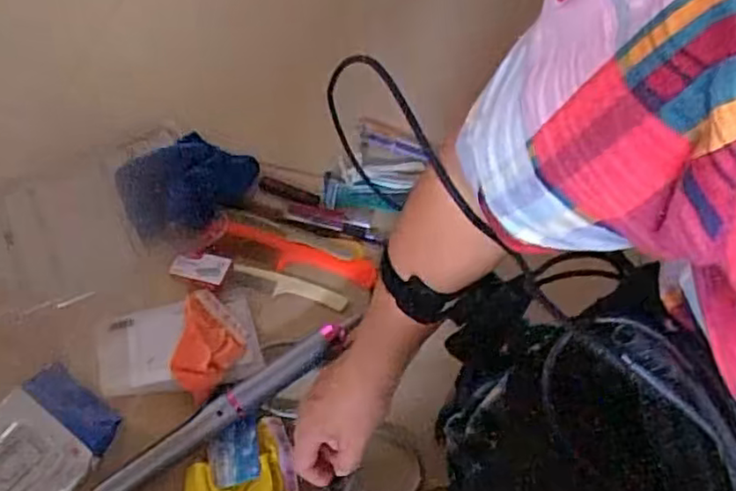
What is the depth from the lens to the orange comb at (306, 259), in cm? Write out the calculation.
Opposite edges: (217, 232), (375, 279)
Physical size across the view ≈ 19.9 cm
Size in pixels = √((375 - 217)² + (279 - 232)²) = 165 px
Focal length ≈ 660 px
Depth = focal length · physical size / size in pixels = 660 · 19.9 / 165 = 79.6 cm
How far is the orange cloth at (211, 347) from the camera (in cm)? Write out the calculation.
Opposite edges: (199, 290), (199, 405)
Physical size across the view ≈ 12.7 cm
Size in pixels = 405 - 290 = 115 px
Depth = focal length · physical size / size in pixels = 660 · 12.7 / 115 = 72.9 cm
